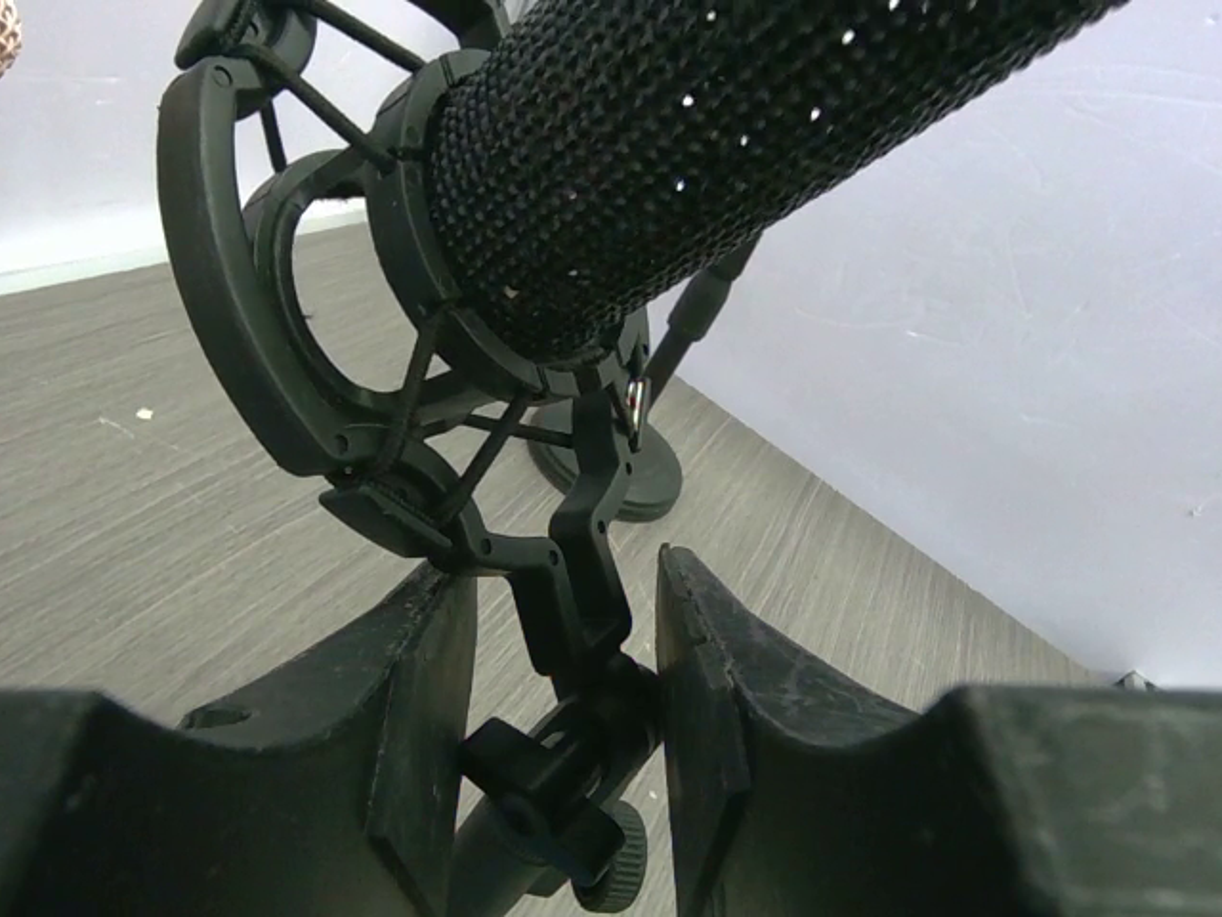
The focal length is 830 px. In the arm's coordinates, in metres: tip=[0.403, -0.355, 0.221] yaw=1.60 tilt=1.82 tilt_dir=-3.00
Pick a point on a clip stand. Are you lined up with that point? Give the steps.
Clip stand: at (655, 482)
Spot straight below the gripper: (560, 562)
Gap right in the picture: about 0.134 m
Gap up in the picture: about 0.319 m
Picture right, in the arm's axes = (cos(yaw), sin(yaw)) = (cos(1.60), sin(1.60)) = (-0.029, 1.000)
Picture up, in the arm's axes = (-sin(yaw), cos(yaw)) = (-1.000, -0.029)
Move = gap right * picture right + gap up * picture up = 0.134 * (-0.029, 1.000) + 0.319 * (-1.000, -0.029) = (-0.323, 0.125) m
New position = tip + move = (0.403, -0.355) + (-0.323, 0.125) = (0.080, -0.230) m
Distance to move = sqrt((-0.323)^2 + 0.125^2) = 0.346 m
Lined up (within 0.02 m)? 0.346 >= 0.02, so no
